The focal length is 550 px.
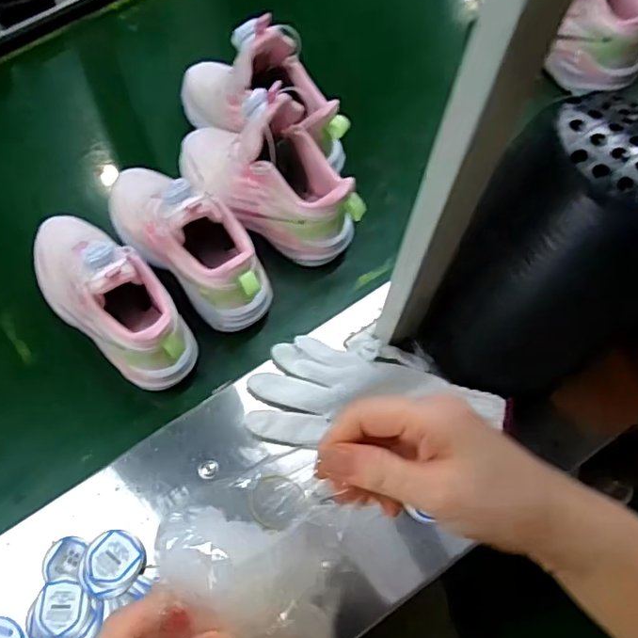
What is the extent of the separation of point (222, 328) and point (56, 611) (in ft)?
0.963

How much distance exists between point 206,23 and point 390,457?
737 mm

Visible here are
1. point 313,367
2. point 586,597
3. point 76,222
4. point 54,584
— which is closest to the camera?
point 586,597

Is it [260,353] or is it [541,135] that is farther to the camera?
[260,353]

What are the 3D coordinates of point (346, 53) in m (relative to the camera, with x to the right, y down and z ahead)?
(0.025, -0.322, 0.774)

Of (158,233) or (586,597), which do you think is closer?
(586,597)

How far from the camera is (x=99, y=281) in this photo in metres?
0.454

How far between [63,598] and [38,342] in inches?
10.40

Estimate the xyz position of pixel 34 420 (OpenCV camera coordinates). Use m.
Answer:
(-0.279, 0.099, 0.493)

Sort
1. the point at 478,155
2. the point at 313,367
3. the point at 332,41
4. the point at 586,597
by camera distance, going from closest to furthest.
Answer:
1. the point at 586,597
2. the point at 478,155
3. the point at 313,367
4. the point at 332,41

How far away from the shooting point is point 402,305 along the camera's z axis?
18.07 inches

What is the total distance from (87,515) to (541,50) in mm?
433

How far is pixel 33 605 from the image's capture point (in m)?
0.379

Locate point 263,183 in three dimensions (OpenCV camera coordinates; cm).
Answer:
(-5.8, -12.3, 55.6)

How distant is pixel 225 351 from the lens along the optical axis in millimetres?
559

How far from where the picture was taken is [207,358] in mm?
552

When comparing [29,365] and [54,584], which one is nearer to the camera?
[54,584]

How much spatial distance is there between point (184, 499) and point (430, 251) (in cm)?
27.3

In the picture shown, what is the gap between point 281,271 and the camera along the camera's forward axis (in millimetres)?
611

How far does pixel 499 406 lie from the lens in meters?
0.467

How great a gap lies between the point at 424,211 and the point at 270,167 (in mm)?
210

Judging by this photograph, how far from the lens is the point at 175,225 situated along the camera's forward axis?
0.487 meters

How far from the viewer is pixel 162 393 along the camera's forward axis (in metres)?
0.522
